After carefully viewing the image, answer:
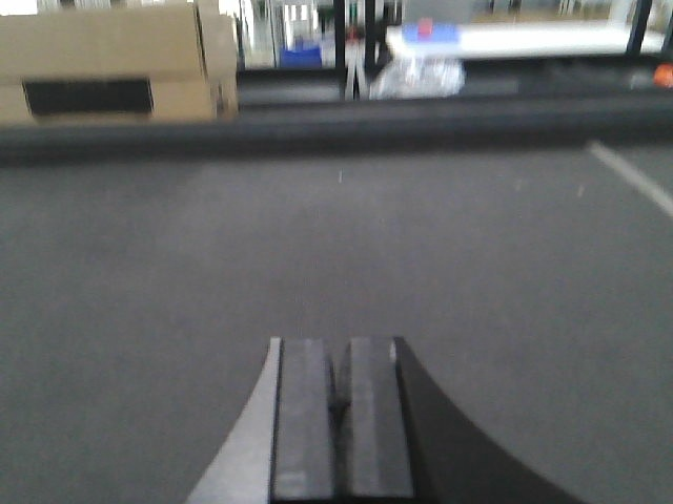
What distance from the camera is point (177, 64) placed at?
0.978 meters

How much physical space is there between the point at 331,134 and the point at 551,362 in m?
0.625

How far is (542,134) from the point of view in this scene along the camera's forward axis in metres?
0.998

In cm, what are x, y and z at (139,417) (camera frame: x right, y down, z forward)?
(-18.1, 16.7, 48.1)

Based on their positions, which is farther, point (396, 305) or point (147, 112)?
point (147, 112)

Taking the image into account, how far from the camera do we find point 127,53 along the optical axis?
0.969m

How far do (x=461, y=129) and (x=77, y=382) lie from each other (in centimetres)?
76.1

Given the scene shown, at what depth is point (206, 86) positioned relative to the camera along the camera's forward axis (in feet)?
3.287

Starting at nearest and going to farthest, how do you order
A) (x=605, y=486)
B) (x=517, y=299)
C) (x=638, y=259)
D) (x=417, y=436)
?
1. (x=417, y=436)
2. (x=605, y=486)
3. (x=517, y=299)
4. (x=638, y=259)

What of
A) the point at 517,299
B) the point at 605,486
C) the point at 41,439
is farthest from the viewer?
the point at 517,299

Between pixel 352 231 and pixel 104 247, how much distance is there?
0.354 metres

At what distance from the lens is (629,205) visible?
779mm

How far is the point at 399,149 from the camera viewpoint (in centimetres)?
101.6

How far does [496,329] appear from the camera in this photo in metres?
0.561

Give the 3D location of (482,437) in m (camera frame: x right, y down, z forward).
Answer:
(0.023, 0.033, 0.085)

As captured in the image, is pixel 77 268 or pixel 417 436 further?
pixel 77 268

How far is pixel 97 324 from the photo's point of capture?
1.961ft

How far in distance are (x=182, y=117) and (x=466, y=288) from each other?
67.4 centimetres

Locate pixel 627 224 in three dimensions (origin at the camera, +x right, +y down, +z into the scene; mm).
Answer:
(402, -15, 731)

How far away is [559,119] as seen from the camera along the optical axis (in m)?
0.972

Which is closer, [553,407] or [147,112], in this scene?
[553,407]

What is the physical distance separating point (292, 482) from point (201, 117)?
1.021 m

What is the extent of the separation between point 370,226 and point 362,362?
666 mm
